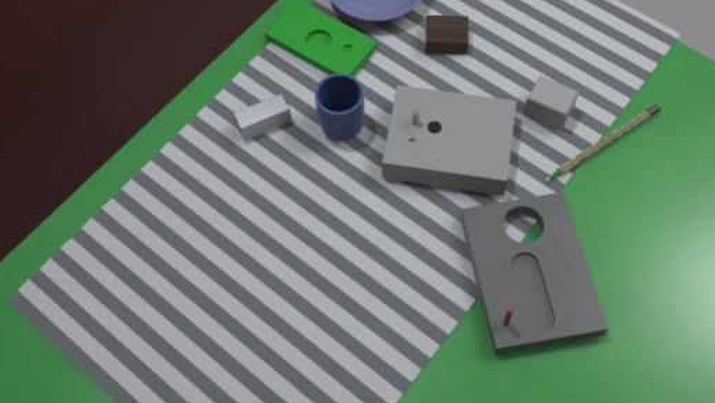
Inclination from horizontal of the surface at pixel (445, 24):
0 degrees
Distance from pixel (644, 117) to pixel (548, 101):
3.8 inches
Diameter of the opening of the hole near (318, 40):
1.1 inches
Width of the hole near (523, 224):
1.4 inches
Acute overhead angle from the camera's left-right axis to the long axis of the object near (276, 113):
25 degrees
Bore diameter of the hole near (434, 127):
0.5 inches
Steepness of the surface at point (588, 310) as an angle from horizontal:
0 degrees
